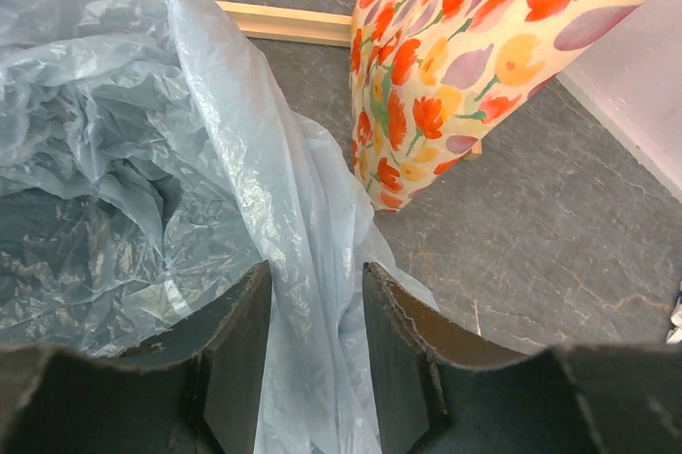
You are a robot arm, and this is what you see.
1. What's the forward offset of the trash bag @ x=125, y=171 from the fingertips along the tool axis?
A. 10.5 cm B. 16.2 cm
A
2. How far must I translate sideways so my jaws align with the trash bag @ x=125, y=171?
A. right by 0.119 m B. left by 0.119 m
B
